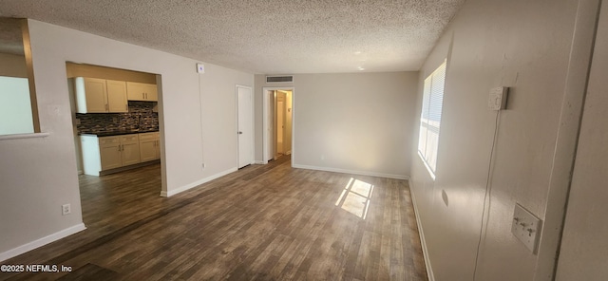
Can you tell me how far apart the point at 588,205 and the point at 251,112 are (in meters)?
5.93

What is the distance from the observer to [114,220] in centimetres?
306

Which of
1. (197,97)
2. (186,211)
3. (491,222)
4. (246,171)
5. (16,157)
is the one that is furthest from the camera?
(246,171)

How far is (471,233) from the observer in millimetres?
1271

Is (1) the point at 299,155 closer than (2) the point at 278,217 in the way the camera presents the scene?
No

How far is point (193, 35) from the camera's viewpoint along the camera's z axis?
276 cm

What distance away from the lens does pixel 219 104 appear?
491cm

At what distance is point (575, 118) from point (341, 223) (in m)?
2.78

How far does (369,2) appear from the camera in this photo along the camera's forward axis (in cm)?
184

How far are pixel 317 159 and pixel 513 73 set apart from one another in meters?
4.97

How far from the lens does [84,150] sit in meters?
5.02

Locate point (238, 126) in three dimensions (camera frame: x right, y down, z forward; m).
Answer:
(-1.55, -0.33, 5.61)

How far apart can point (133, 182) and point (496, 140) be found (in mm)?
5590

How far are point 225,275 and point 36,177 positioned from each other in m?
2.27

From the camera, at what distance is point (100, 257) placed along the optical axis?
2.31m

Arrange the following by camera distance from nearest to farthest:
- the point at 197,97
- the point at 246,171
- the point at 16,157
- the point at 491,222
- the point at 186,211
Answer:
the point at 491,222 < the point at 16,157 < the point at 186,211 < the point at 197,97 < the point at 246,171

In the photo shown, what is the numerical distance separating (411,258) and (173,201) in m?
3.42

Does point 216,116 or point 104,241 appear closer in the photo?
point 104,241

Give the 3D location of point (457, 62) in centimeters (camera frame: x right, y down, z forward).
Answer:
(118, -60, 181)

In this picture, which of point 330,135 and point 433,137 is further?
point 330,135

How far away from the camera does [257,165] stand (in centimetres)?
614

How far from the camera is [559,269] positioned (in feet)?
2.09

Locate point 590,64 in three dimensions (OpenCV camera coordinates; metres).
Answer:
(0.69, -0.19, 0.57)
